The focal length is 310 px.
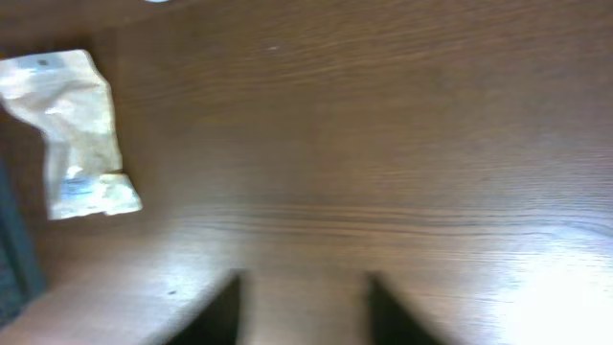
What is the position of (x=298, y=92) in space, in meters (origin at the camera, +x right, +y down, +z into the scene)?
(-0.006, -0.084, 0.332)

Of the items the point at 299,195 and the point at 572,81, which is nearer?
the point at 572,81

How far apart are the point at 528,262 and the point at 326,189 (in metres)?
0.211

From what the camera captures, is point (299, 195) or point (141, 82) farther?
point (141, 82)

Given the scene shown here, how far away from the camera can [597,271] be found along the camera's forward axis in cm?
28.3

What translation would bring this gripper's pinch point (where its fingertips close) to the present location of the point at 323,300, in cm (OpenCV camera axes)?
(2.4, 12.4, 28.6)

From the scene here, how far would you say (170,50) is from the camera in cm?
36.8

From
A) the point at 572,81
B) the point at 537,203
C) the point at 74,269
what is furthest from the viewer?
the point at 74,269

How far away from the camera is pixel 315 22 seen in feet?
1.020

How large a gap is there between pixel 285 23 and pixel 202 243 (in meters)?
0.294

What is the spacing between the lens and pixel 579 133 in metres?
0.264

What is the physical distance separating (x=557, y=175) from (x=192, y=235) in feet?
1.355

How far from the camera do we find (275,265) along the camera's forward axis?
391mm

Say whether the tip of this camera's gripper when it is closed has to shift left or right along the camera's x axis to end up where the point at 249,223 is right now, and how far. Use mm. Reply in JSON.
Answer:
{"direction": "left", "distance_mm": 67}

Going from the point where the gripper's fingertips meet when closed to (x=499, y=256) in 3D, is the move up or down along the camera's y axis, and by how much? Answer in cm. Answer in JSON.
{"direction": "down", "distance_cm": 5.0}

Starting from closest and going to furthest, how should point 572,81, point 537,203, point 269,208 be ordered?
point 572,81 → point 537,203 → point 269,208

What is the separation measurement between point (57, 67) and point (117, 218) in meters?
0.215

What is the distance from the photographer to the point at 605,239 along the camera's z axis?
0.276m

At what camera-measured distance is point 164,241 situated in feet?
1.439

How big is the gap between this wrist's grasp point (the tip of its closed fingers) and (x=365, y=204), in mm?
251

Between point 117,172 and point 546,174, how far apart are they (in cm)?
49.9

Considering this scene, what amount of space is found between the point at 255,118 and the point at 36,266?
0.506 metres

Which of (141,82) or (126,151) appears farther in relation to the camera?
(126,151)

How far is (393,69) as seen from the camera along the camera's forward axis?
11.76 inches

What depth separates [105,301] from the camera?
0.510 m

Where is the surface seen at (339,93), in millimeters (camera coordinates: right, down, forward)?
(37, -80, 319)

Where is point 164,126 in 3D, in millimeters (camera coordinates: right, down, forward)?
(-178, -58, 395)
